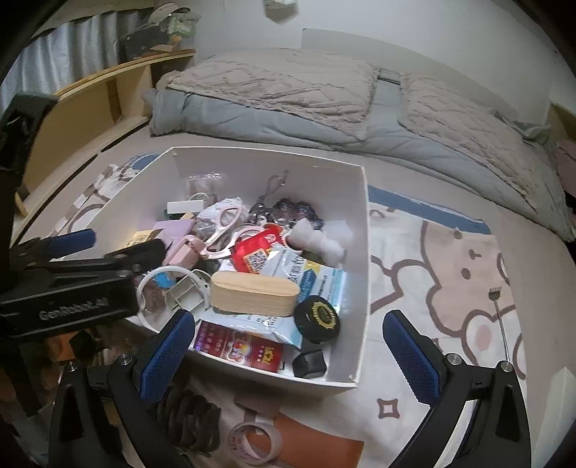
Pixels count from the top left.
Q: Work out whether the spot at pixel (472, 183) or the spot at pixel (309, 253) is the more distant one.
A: the spot at pixel (472, 183)
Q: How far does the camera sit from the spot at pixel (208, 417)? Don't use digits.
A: one hundred fifty-three millimetres
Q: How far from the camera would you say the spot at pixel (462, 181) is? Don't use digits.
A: five hundred twenty-three millimetres
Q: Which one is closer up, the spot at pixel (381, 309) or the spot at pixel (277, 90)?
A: the spot at pixel (381, 309)
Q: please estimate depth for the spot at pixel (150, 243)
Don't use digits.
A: one hundred twenty-two millimetres
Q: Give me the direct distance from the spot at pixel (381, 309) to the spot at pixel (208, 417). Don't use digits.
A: two hundred thirty-three millimetres
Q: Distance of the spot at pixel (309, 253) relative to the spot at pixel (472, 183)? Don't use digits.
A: six hundred forty-one millimetres
